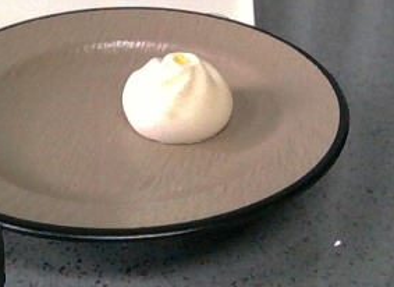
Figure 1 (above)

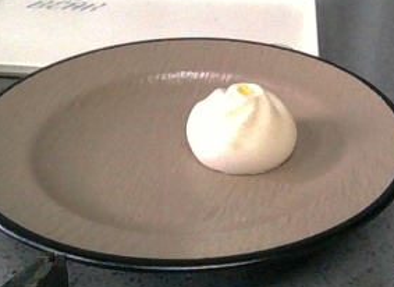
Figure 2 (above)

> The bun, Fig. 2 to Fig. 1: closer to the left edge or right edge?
Left edge.
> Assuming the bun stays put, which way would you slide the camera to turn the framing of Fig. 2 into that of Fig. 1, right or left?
Right.
